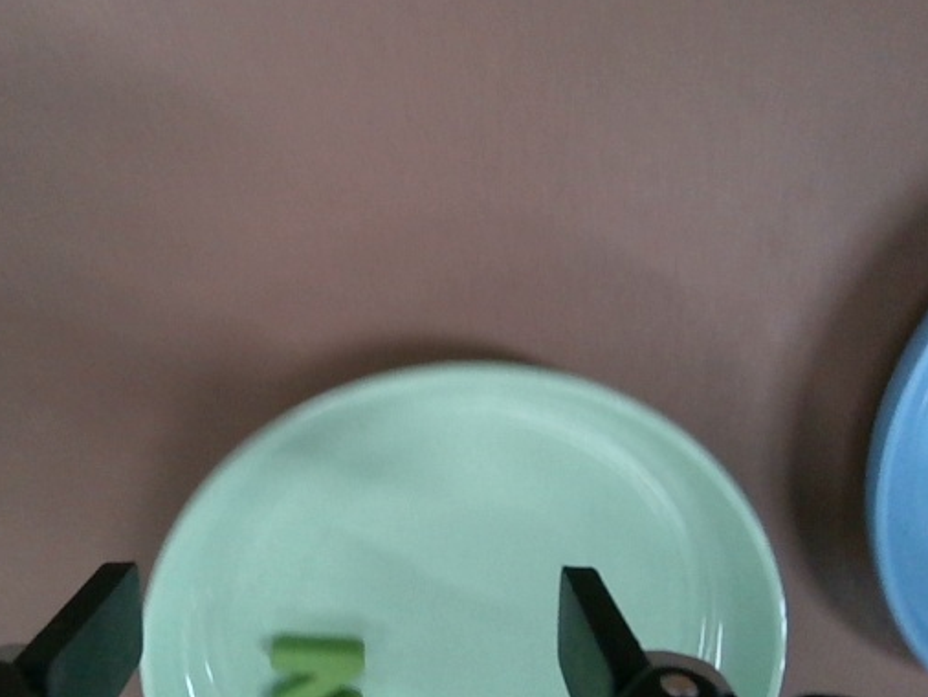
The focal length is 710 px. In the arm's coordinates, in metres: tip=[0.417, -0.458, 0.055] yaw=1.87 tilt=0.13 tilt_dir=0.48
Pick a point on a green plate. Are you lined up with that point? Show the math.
Green plate: pixel (408, 514)
Where the gripper would land: (357, 493)
Error right in the image ≈ 0.016 m
Error up in the image ≈ -0.008 m
Image right, in the arm's axes = (cos(yaw), sin(yaw)) = (cos(1.87), sin(1.87)) = (-0.295, 0.956)
Image up, in the arm's axes = (-sin(yaw), cos(yaw)) = (-0.956, -0.295)
Move = error right · image right + error up · image up = 0.016 · (-0.295, 0.956) + (-0.008) · (-0.956, -0.295) = (0.003, 0.018) m
New position = tip + move = (0.417, -0.458) + (0.003, 0.018) = (0.420, -0.440) m
Distance to move = √(0.003² + 0.018²) = 0.018 m
Lined up (within 0.02 m)? 0.018 < 0.02, so yes
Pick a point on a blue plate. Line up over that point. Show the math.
Blue plate: pixel (925, 431)
Where the gripper would land: (357, 493)
Error right in the image ≈ 0.177 m
Error up in the image ≈ 0.017 m
Image right, in the arm's axes = (cos(yaw), sin(yaw)) = (cos(1.87), sin(1.87)) = (-0.295, 0.956)
Image up, in the arm's axes = (-sin(yaw), cos(yaw)) = (-0.956, -0.295)
Move = error right · image right + error up · image up = 0.177 · (-0.295, 0.956) + 0.017 · (-0.956, -0.295) = (-0.068, 0.164) m
New position = tip + move = (0.417, -0.458) + (-0.068, 0.164) = (0.349, -0.294) m
Distance to move = √((-0.068)² + 0.164²) = 0.178 m
Lined up before moving (within 0.02 m)? 0.178 ≥ 0.02, so no
